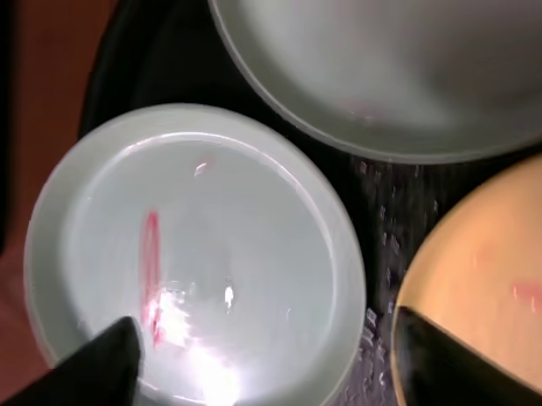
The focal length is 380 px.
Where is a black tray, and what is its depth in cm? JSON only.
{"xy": [164, 63], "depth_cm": 20.9}
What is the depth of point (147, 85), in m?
0.215
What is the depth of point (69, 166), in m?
0.203
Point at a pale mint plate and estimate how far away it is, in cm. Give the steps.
Location: (190, 236)
Opposite edges: (24, 259), (360, 259)
Apparent span = 360 - 24 = 336 px
Actual span: about 18.8 cm
Distance = focal length * actual span / apparent span = 380 * 18.8 / 336 = 21.3 cm
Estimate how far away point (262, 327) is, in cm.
20.7
